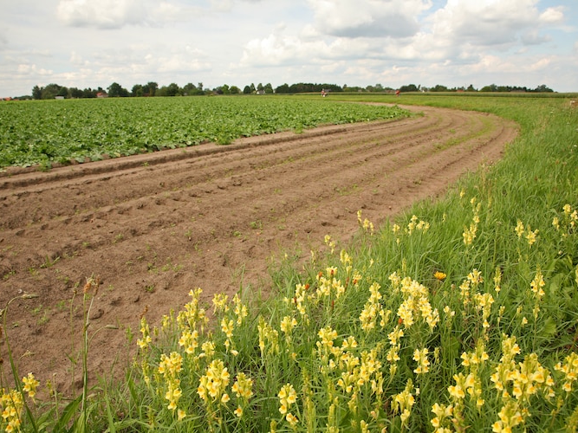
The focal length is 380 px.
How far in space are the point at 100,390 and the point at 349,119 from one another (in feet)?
66.2

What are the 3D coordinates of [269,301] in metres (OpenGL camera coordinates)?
(-0.18, -0.81, -3.60)

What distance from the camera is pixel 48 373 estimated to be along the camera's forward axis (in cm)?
326

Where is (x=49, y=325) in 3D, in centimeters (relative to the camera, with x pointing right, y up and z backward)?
(-247, -112, -389)

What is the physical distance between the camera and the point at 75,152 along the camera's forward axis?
10783 millimetres

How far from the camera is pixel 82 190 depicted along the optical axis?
764 centimetres

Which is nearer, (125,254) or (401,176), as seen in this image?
(125,254)

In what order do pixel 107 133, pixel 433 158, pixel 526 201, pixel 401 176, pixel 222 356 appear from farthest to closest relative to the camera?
pixel 107 133 > pixel 433 158 > pixel 401 176 > pixel 526 201 > pixel 222 356

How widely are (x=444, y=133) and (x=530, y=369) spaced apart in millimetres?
16925

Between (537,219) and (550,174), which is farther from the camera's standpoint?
(550,174)

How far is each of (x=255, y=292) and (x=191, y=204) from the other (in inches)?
133

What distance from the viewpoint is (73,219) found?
6292mm

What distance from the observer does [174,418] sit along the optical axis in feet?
7.25

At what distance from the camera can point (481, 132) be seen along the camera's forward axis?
1722 cm

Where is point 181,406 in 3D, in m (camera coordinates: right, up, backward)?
(-0.65, -1.15, -2.28)

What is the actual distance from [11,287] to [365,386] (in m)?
4.33

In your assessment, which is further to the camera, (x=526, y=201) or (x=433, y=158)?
(x=433, y=158)

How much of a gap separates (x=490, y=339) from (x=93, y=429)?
9.52 feet

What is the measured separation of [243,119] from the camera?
1973cm

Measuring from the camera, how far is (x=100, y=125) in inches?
692

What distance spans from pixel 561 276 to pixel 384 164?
7368 millimetres

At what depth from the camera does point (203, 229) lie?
6089mm

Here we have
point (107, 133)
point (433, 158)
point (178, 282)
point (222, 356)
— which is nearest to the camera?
point (222, 356)
